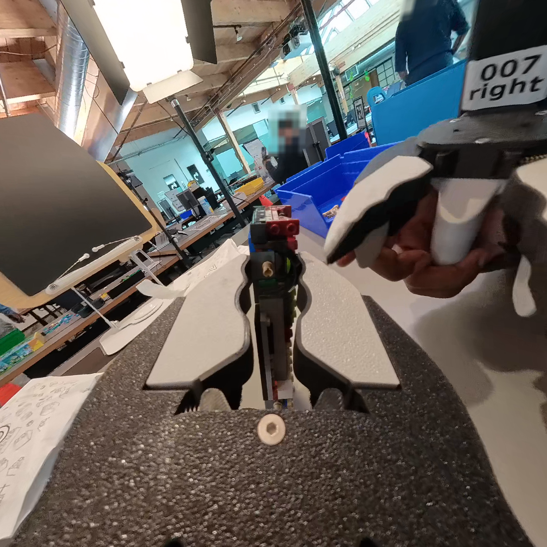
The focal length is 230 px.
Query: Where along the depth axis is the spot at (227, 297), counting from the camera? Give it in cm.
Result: 9.3 centimeters
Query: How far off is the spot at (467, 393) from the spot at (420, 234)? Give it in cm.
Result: 11.6 centimeters
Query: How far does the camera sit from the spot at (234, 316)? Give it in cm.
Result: 8.4 centimeters
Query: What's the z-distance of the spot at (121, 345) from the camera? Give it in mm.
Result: 476 millimeters
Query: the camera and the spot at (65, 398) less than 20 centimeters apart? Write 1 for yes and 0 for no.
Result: 0
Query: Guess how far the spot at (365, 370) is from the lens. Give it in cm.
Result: 6.6 centimeters
